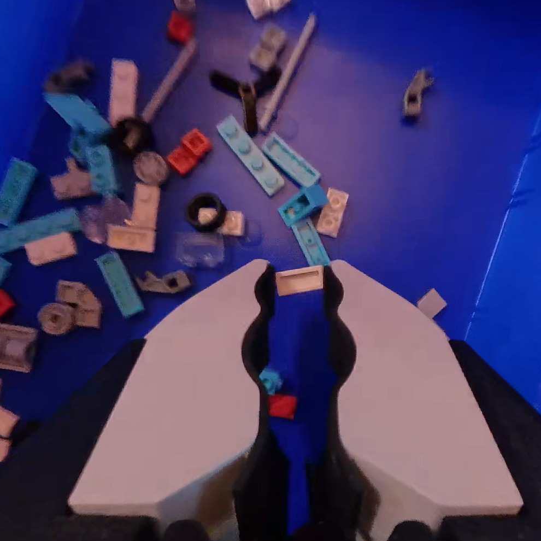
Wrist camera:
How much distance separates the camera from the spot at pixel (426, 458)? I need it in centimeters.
6.7
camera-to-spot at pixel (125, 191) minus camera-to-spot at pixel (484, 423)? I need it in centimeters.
10.0
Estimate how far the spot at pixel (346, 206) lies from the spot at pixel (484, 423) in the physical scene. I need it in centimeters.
10.8
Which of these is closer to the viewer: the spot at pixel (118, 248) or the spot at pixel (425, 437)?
spot at pixel (425, 437)
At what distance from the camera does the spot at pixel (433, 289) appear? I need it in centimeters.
16.4
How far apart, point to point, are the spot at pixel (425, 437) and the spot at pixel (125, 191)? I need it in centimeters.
14.1
